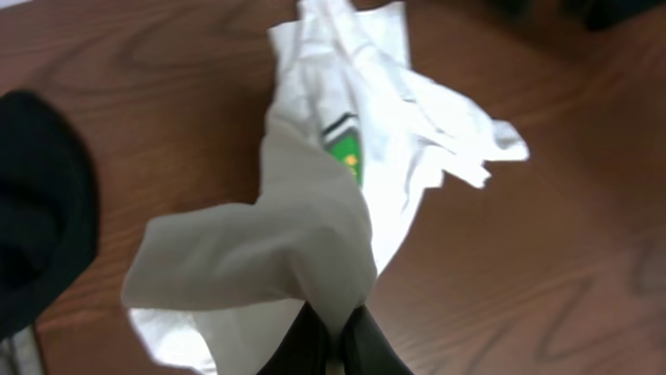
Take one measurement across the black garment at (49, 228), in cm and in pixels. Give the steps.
Physical size ≈ 19.7 cm
Opposite edges: (49, 107), (49, 303)
Apparent size = 303 - 107 = 196 px
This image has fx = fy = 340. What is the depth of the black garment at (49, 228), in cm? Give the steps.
Depth = focal length × physical size / apparent size = 340 × 19.7 / 196 = 34.2 cm
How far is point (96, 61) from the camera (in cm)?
36.9
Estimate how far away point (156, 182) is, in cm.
35.1
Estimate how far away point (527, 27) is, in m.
0.43
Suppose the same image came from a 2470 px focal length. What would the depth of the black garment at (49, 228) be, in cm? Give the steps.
Depth = focal length × physical size / apparent size = 2470 × 19.7 / 196 = 248.3 cm
